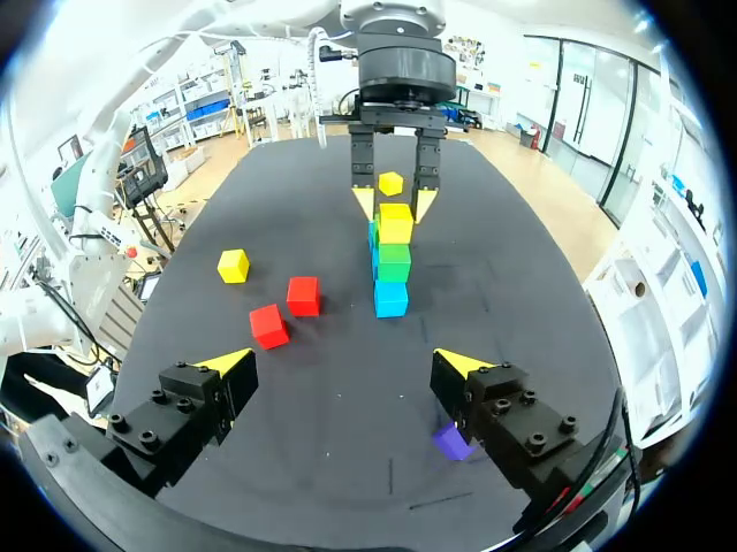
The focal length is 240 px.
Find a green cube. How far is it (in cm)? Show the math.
Position in the image: (395, 259)
Opposite edges: (394, 245), (394, 282)
Span in the image = 282 − 245 = 37 px
Actual span ≈ 3.7 cm
Depth = focal length × actual span ÷ span in the image = 240 × 3.7 ÷ 37 = 24.0 cm
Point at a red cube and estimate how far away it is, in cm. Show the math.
Position in the image: (303, 293)
Opposite edges: (303, 277), (303, 315)
Span in the image = 315 − 277 = 38 px
Actual span ≈ 4.0 cm
Depth = focal length × actual span ÷ span in the image = 240 × 4.0 ÷ 38 = 25.3 cm
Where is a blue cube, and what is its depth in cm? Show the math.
Position in the image: (389, 293)
Opposite edges: (374, 300), (408, 300)
Span in the image = 408 − 374 = 34 px
Actual span ≈ 3.3 cm
Depth = focal length × actual span ÷ span in the image = 240 × 3.3 ÷ 34 = 23.3 cm
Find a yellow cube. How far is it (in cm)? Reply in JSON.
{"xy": [234, 263], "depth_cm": 27.2}
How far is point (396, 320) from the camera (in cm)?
25.2
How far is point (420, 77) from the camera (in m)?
0.11
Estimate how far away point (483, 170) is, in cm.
50.1
